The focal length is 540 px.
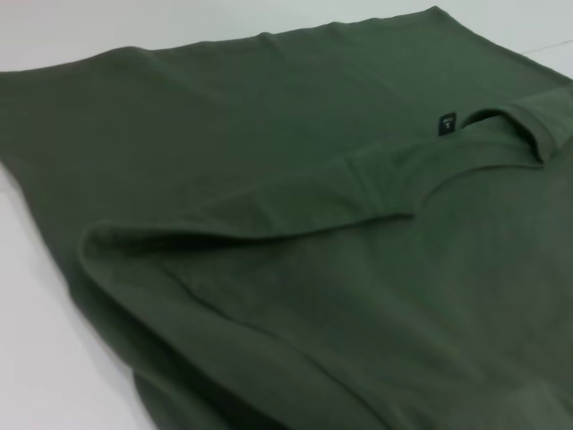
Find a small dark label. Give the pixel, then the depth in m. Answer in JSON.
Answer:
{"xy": [447, 124], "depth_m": 0.444}

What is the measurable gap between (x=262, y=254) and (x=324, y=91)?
0.689 feet

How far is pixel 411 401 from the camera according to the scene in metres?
0.243

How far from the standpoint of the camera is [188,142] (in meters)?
0.380

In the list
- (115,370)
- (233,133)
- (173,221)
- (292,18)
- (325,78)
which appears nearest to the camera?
(115,370)

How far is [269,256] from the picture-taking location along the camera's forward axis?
0.303 meters

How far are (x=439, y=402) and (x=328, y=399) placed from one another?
5.1 cm

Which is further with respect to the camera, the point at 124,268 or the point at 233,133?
the point at 233,133

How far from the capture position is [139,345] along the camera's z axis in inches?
9.75

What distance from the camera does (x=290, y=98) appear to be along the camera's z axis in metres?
0.447

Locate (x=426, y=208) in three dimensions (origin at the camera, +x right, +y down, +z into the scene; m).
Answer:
(0.095, -0.006, 0.355)

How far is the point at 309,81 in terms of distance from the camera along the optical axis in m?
0.475

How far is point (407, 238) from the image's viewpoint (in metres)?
0.330

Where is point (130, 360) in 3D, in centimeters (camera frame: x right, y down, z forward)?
(-6.6, 6.3, 24.1)

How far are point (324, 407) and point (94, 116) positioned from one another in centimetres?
26.5

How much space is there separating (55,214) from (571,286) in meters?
0.295

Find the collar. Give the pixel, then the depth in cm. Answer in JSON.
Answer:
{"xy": [515, 125], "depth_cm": 43.9}

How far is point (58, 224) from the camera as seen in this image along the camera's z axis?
301 mm

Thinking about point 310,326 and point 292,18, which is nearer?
point 310,326
